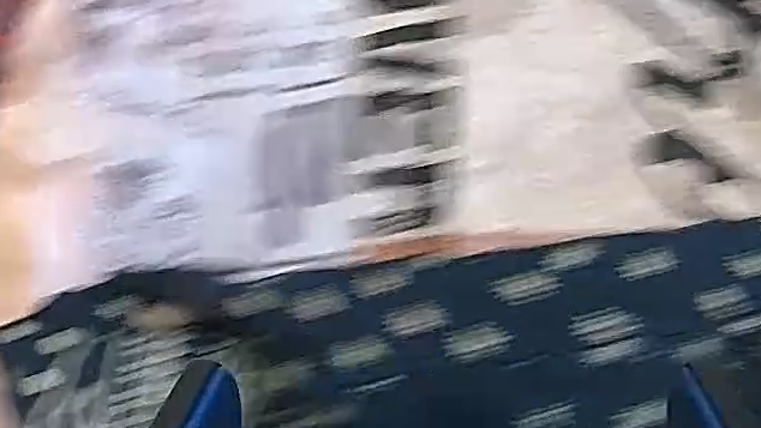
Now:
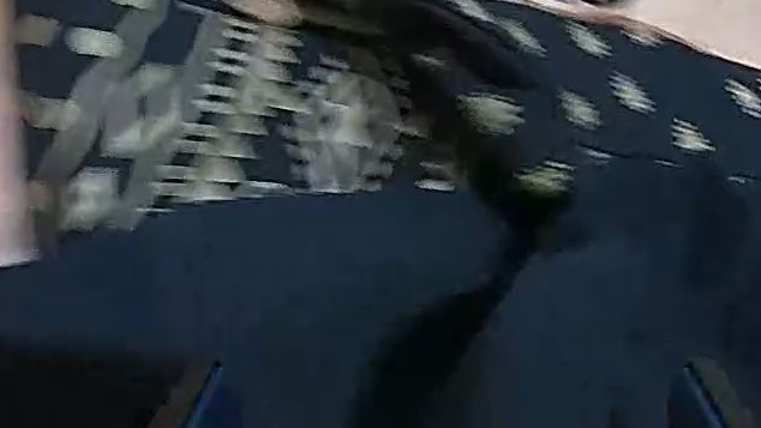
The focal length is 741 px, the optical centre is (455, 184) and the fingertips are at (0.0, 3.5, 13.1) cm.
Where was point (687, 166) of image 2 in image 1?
[451, 374]
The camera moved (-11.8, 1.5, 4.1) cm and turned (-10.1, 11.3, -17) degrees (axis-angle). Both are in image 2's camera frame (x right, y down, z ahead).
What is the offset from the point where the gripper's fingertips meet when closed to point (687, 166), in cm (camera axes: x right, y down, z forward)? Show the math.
Match in image 1: (451, 374)
Lens distortion: small
Without the rotation = (451, 374) rotated by (10.1, -11.3, 17) degrees = (270, 213)
Disparity in x = 270 − 687 = -417 px
Pixels from centre = 270 − 455 = -185 px
Depth = (focal length × move right − pixels from centre × move ahead) / disparity = (741 × (-11.8) − (-185) × 4.1) / (-417) = (-8743.8 − (-758.5)) / (-417) = -7985.3 / (-417) = 19.1 cm
Right of the camera ≈ 6.2 cm
Down from the camera ≈ -0.5 cm
Offset = (right, down, depth) − fingertips = (6.2, -0.5, 19.1) − (0.0, 3.5, 13.1) = (6.2, -4.0, 6.0) cm
Between the fingers? no
